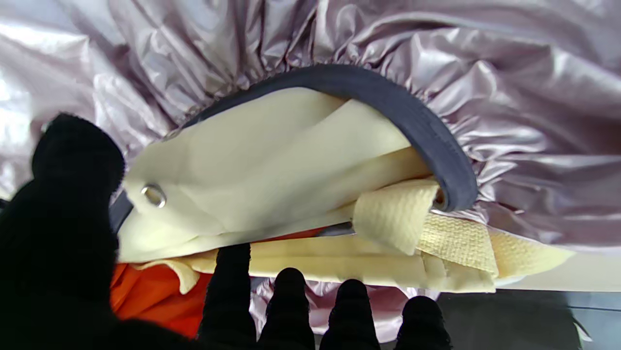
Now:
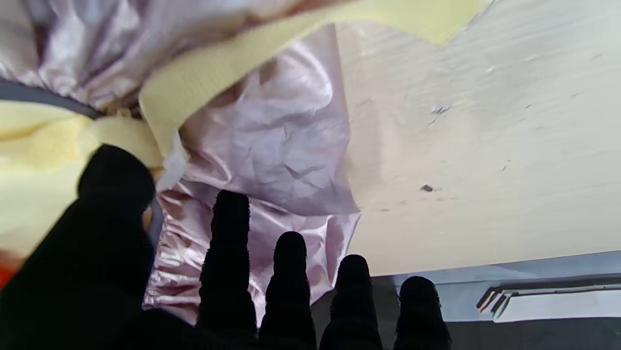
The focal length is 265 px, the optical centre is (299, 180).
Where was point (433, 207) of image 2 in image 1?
out of view
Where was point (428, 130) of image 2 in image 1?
out of view
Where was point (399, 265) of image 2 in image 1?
[577, 279]
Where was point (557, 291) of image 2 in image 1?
out of view
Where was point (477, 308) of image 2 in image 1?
out of view
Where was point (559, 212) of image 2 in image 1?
out of view
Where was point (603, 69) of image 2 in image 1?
out of view
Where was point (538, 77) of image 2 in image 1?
out of view
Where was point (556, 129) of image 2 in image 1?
out of view
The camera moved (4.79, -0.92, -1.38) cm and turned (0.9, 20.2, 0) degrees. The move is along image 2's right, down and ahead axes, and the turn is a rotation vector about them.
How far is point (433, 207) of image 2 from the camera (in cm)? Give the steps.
Same point in image 1: out of view, so can't triangulate
Estimated depth ≈ 27.7 cm
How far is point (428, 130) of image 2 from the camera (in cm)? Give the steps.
Same point in image 1: out of view, so can't triangulate
Estimated depth ≈ 19.0 cm
